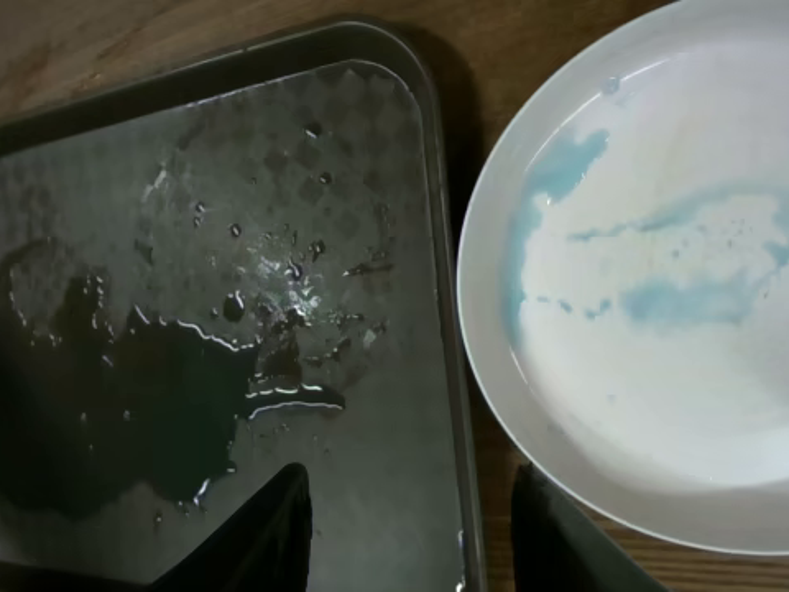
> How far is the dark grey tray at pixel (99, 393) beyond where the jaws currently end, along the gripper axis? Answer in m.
Around 0.190m to go.
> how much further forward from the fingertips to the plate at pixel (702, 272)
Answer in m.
Approximately 0.113m.
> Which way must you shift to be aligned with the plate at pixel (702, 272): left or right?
Right, judging by the image.
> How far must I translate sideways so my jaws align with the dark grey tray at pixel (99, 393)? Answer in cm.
18.8cm left, more or less.
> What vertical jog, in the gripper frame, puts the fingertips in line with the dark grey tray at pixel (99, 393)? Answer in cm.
The gripper should go 11.5cm down.
